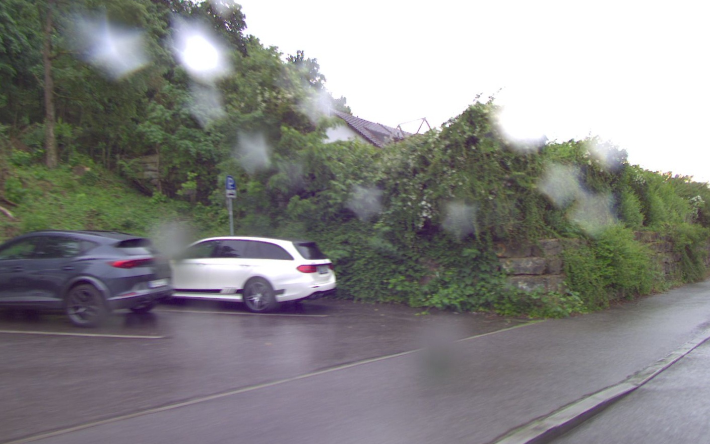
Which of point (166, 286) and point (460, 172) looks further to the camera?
point (460, 172)

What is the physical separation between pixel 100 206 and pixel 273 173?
8.18 meters

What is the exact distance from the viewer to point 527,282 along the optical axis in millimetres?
10571

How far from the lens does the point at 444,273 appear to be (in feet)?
36.2

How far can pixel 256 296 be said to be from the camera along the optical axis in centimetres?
972

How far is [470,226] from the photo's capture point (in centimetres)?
1180

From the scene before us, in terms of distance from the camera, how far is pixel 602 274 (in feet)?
37.6

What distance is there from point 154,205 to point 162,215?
1.17 metres

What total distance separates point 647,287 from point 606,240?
3525 millimetres

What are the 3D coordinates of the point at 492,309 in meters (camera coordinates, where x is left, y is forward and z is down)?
(-2.81, 10.54, 1.75)

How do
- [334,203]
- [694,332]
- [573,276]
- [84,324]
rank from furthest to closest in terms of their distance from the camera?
[334,203] → [573,276] → [694,332] → [84,324]

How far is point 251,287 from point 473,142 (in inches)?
224

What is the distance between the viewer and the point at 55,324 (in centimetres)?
768

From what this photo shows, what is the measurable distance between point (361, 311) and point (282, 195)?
879cm

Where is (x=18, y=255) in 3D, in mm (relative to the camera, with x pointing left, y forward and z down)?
(5638, 7960, 530)

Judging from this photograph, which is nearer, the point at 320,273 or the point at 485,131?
the point at 320,273

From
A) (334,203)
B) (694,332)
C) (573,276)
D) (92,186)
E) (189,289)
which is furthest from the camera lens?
(92,186)

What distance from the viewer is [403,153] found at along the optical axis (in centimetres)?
1216

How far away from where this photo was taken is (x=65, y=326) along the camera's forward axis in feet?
24.9

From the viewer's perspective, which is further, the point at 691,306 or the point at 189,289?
the point at 691,306

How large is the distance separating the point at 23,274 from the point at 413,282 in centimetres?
765

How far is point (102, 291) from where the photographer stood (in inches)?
305

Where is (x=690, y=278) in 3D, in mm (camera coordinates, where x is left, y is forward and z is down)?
(-12299, 19420, 2023)
